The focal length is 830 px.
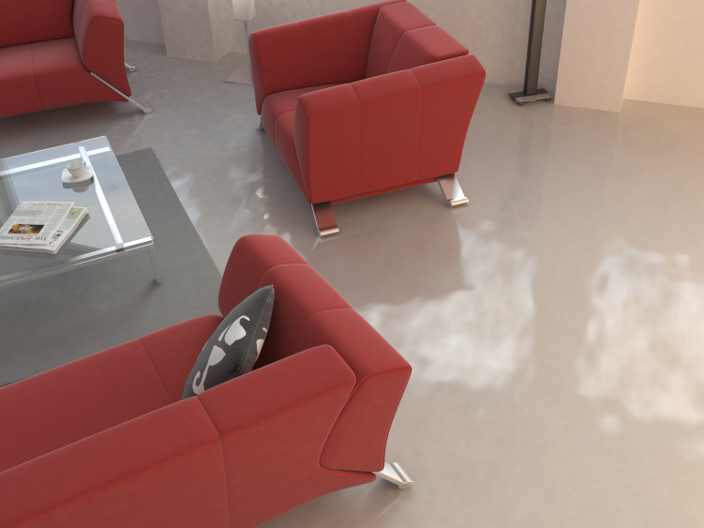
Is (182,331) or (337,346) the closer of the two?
(337,346)

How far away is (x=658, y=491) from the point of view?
2868 millimetres

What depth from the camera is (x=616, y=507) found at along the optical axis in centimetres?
282

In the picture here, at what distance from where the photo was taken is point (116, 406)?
8.97 feet

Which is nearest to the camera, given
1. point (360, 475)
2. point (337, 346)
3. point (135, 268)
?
point (337, 346)

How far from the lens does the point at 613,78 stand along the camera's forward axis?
501 cm

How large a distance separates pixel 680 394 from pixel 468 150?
2045 mm

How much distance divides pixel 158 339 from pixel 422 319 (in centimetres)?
119

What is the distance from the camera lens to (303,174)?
4087mm

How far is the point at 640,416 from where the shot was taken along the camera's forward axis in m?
3.14

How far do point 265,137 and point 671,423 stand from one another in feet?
9.50

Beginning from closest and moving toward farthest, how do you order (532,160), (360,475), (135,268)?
1. (360,475)
2. (135,268)
3. (532,160)

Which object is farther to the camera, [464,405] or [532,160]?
[532,160]

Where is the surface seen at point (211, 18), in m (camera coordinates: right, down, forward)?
(-0.98, -1.71, 5.77)

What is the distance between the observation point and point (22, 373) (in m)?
3.42

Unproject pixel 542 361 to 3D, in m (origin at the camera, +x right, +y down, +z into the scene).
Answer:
(0.77, 0.40, 3.39)

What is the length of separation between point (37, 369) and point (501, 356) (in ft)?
6.29

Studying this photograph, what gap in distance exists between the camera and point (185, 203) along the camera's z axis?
4.44 m

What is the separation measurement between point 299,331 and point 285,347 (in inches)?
3.7

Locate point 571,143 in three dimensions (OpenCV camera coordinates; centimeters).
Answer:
(127, -70, 483)

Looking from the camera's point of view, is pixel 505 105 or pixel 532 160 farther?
pixel 505 105

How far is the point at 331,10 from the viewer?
5621mm

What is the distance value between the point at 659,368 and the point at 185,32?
13.4 ft
